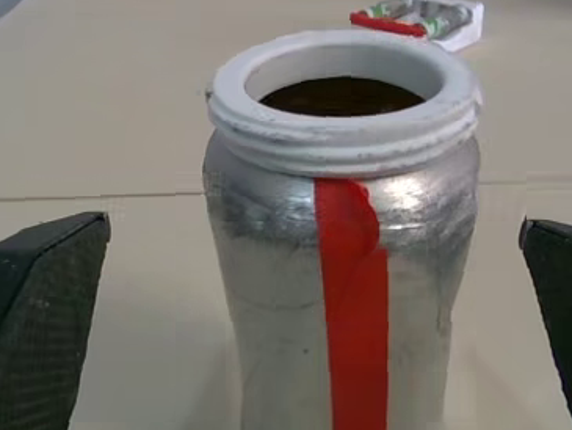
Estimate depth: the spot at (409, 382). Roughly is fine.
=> Approx. 10cm
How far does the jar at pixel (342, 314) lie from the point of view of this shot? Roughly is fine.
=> Approx. 9cm
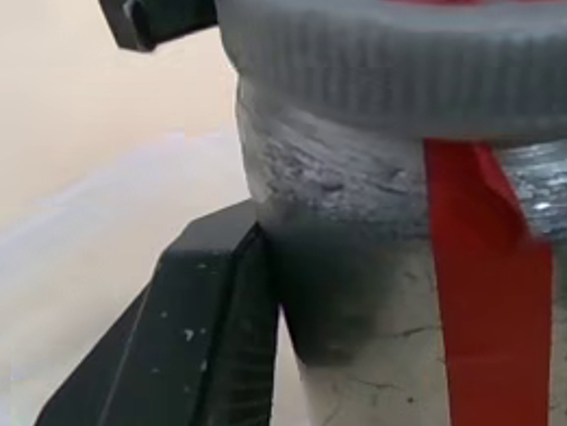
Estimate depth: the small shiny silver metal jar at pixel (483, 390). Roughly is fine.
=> Approx. 8cm
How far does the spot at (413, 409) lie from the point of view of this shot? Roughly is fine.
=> Approx. 8cm
